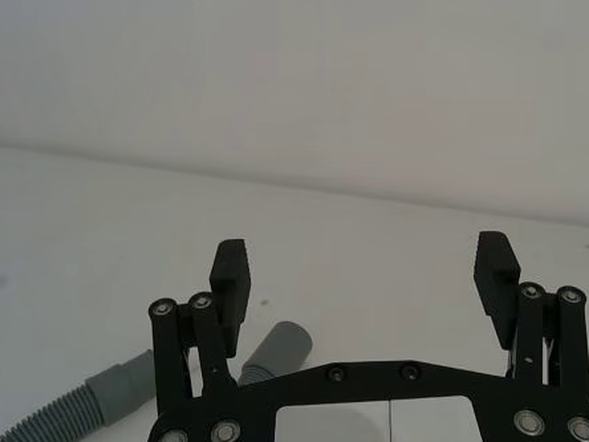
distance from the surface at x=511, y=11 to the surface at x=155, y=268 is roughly 33.1 cm
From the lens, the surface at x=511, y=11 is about 37.3 cm away.
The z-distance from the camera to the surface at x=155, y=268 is 40.2 cm.
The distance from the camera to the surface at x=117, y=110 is 52.6 cm.
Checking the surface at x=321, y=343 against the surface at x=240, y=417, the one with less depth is the surface at x=240, y=417.
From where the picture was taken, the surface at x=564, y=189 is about 43.7 cm away.
